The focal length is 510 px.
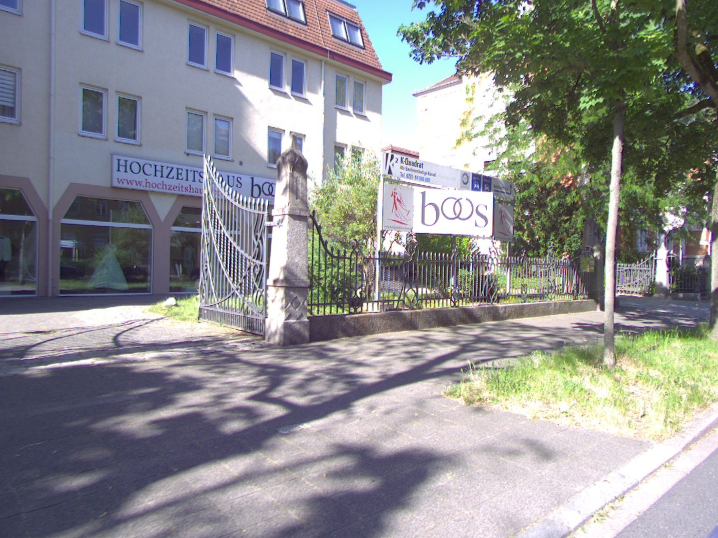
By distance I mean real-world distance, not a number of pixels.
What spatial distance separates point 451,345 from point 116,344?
16.3 feet

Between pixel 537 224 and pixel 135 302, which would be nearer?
pixel 135 302

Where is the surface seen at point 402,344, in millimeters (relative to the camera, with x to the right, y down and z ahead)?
(662, 1131, 7967)

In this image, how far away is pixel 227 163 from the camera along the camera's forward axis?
62.1ft

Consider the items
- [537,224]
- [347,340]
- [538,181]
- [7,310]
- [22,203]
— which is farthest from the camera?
[537,224]

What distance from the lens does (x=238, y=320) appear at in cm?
869

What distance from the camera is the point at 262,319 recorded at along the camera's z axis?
26.3ft

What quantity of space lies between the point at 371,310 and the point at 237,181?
11.7 m

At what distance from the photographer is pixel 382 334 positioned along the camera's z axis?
8.81m

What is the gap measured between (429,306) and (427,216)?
2025 millimetres

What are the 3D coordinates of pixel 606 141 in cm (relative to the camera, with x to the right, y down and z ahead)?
(689, -344, 1472)

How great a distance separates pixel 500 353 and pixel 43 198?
1387 cm

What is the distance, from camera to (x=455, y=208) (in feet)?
40.0

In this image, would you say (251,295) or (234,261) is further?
(234,261)

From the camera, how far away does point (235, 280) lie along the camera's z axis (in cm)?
880

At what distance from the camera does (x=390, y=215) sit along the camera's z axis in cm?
1142

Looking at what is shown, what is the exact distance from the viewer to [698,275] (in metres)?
23.3

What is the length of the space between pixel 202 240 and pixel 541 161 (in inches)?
824

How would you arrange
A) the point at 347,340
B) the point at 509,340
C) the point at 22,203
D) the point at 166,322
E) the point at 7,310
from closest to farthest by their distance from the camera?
the point at 347,340 < the point at 509,340 < the point at 166,322 < the point at 7,310 < the point at 22,203

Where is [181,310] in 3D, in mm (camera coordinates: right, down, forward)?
(-3756, 843, 10583)

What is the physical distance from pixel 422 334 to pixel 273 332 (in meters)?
2.74

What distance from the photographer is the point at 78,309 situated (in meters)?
11.4

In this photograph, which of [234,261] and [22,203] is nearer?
[234,261]
